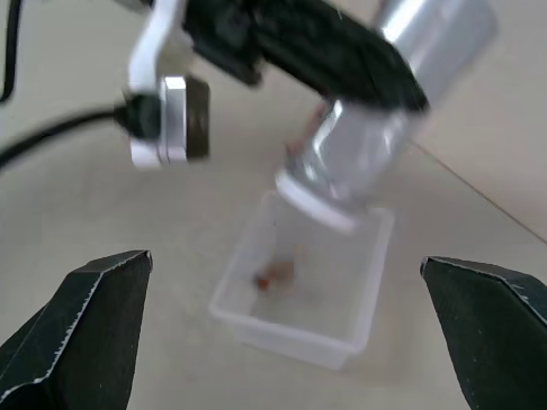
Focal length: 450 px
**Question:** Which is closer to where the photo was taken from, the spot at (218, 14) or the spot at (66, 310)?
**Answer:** The spot at (66, 310).

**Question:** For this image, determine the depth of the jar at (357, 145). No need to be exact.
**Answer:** About 0.20 metres.

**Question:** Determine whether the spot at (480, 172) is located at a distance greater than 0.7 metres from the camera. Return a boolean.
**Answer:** False

